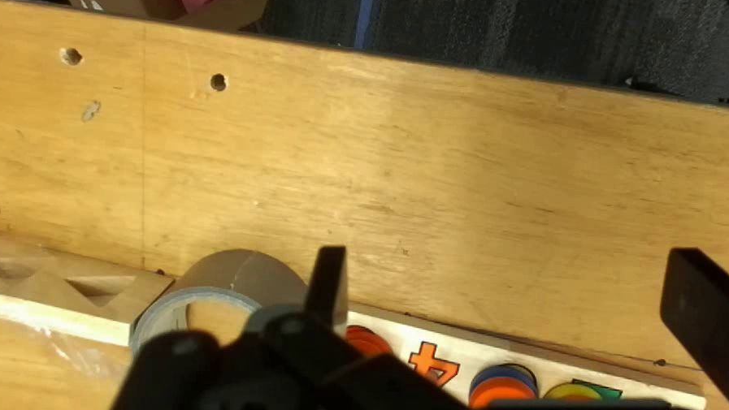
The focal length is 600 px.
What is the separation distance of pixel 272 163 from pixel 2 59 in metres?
0.15

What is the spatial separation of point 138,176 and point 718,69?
113.1 cm

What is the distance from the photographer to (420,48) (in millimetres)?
1170

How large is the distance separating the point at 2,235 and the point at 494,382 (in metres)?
0.30

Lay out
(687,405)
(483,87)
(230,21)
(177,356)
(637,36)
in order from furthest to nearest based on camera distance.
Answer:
(637,36) → (230,21) → (687,405) → (483,87) → (177,356)

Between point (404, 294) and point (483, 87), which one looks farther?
point (404, 294)

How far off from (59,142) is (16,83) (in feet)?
0.12

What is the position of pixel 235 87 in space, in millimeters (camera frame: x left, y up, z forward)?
(68, 62, 315)

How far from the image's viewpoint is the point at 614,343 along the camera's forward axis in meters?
0.33

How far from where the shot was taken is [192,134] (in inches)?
12.88

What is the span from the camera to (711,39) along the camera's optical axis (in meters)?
1.08

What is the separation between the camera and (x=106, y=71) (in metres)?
0.32

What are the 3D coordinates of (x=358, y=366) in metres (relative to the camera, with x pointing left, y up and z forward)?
(0.001, -0.026, 0.097)

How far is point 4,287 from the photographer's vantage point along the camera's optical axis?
31.4 cm

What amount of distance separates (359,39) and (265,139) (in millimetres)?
916

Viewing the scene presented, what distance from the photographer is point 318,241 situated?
1.104ft

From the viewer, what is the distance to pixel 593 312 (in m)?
0.32

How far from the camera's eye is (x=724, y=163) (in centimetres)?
28.8

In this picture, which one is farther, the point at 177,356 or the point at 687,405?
the point at 687,405

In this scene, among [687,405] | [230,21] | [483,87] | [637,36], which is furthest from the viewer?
[637,36]

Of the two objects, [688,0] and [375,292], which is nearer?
[375,292]

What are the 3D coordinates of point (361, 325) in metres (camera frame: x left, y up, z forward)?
(0.002, -0.067, 0.334)
